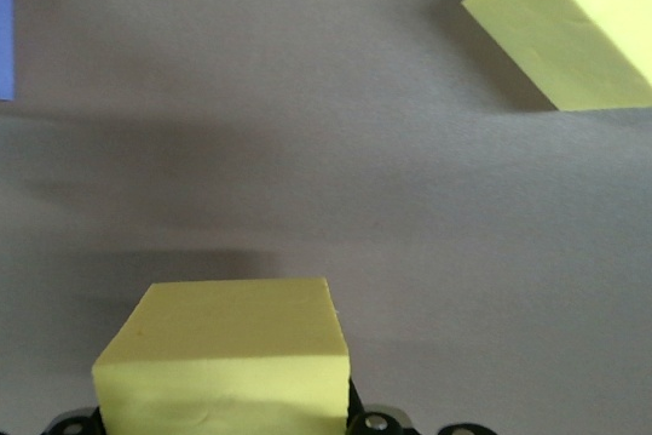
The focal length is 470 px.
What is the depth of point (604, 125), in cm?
19.7
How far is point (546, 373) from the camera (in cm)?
21.7
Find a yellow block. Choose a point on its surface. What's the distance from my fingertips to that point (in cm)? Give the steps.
Where the fingertips would meet: at (237, 377), depth ~ 16.4 cm
Yellow block: at (223, 377), depth ~ 11.0 cm
Forward = object depth - fingertip depth = 11.0 - 16.4 = -5.4 cm
Right of the fingertips ~ 0.0 cm
Down from the fingertips ~ -2.0 cm
Total distance = sqrt(forward**2 + right**2 + down**2) = sqrt((-5.4)**2 + 0.0**2 + (-2.0)**2) = 5.8 cm
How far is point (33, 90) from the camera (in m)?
0.21
